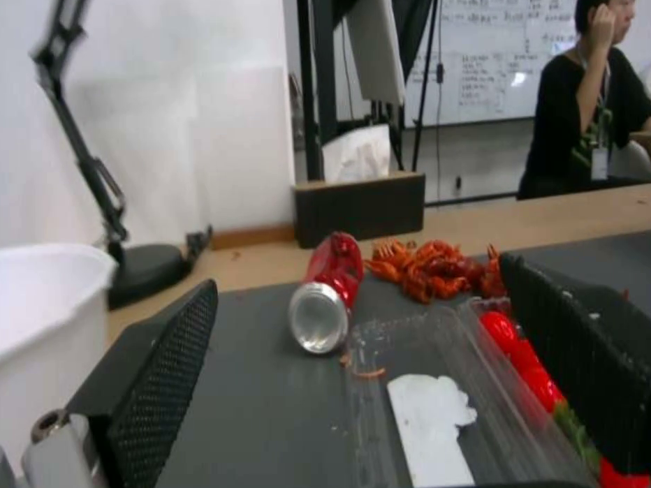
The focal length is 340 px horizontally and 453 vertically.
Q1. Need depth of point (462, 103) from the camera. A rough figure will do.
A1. 97 inches

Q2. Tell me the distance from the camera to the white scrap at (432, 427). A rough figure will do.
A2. 9 inches

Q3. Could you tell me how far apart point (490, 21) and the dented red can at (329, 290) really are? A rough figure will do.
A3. 104 inches

